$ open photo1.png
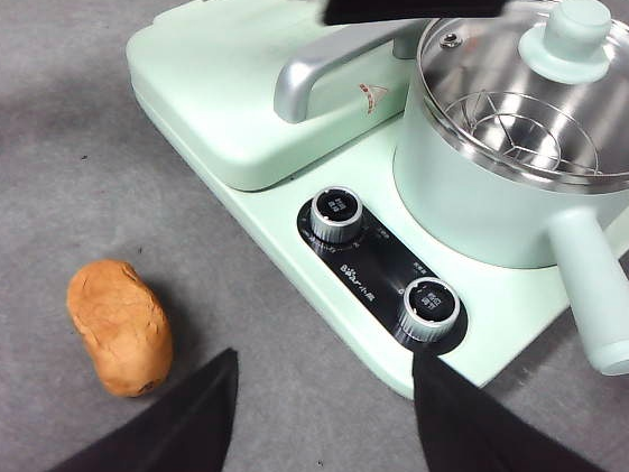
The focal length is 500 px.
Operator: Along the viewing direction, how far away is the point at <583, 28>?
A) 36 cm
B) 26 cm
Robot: B
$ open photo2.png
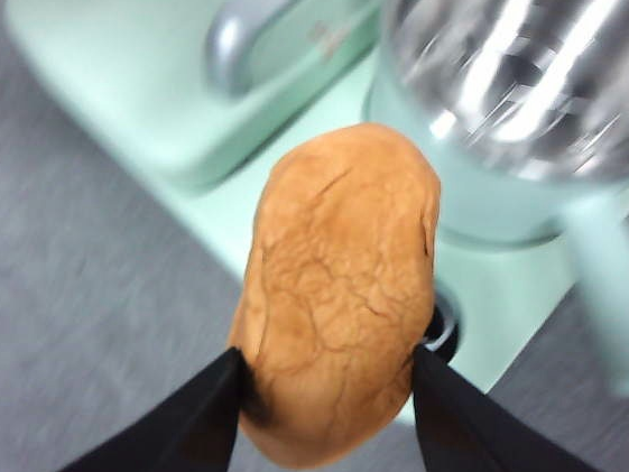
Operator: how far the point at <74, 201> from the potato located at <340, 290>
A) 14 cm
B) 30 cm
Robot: B
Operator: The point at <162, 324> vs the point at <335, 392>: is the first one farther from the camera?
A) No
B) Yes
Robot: B
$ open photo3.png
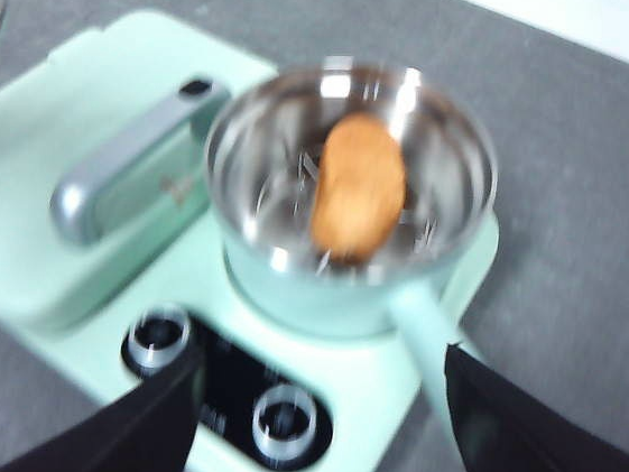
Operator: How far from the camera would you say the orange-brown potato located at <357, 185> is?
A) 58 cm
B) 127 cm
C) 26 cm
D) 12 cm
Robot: C
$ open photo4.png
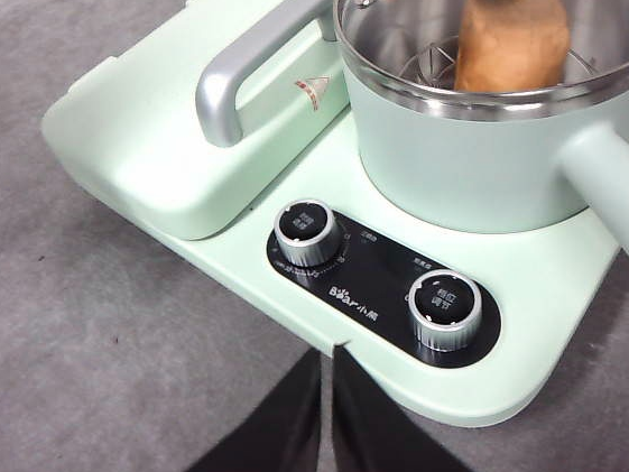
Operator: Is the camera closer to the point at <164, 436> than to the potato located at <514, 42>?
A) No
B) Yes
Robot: A
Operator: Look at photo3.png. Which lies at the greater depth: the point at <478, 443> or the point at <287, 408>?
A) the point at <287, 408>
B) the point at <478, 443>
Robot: A
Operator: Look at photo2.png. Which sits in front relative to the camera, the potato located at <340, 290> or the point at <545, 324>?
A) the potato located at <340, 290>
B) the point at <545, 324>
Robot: A
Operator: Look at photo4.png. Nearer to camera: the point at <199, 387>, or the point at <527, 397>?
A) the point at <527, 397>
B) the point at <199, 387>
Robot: A
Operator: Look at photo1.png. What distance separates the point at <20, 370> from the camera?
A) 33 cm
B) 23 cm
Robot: A
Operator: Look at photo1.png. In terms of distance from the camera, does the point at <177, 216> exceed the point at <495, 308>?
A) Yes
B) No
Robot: A
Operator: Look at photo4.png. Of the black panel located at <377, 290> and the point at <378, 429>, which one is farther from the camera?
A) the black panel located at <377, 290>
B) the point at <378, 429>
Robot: A
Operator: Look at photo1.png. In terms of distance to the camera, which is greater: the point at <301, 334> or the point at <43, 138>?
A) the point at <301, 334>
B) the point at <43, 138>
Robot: B
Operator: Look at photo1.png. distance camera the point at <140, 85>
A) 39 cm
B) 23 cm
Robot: A
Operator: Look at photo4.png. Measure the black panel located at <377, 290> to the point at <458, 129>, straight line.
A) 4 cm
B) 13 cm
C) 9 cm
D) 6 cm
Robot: C
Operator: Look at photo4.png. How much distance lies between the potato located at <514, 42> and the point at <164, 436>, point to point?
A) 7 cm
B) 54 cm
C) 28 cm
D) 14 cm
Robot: C
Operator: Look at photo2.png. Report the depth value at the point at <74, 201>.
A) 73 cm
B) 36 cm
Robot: B
